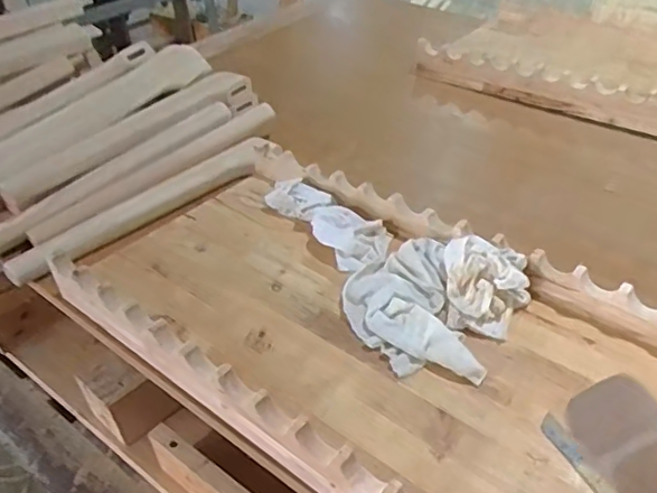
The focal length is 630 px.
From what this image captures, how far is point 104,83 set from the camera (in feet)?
3.221

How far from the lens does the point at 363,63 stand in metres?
1.243

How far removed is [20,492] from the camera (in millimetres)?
1536

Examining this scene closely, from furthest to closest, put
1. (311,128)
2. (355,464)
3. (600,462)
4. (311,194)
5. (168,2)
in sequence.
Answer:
1. (168,2)
2. (311,128)
3. (311,194)
4. (355,464)
5. (600,462)

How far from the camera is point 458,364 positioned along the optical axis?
0.623 m

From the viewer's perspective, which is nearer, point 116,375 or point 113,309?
point 113,309

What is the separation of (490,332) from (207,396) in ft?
0.978

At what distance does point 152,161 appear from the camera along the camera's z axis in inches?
36.91

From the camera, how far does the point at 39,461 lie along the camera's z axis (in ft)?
2.624

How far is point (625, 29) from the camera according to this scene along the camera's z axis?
126.2 cm

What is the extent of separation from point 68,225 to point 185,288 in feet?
0.736

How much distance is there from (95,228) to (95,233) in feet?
0.040

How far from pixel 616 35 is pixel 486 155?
1.608ft

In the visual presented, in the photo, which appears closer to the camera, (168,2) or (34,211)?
(34,211)

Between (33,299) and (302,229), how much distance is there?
384 millimetres

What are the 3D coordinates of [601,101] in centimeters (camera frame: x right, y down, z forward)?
(46.5, -24.7, 105.3)

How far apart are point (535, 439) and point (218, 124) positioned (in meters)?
0.684

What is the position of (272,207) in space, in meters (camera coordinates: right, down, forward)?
(-0.077, -0.053, 0.884)

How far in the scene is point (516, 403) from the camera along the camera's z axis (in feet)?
1.966

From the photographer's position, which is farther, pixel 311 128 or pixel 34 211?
pixel 311 128

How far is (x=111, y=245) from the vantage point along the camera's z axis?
85.6 centimetres

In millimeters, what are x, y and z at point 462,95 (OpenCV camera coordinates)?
(255, -286, 1191)

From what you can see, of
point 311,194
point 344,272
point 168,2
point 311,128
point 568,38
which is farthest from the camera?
point 168,2
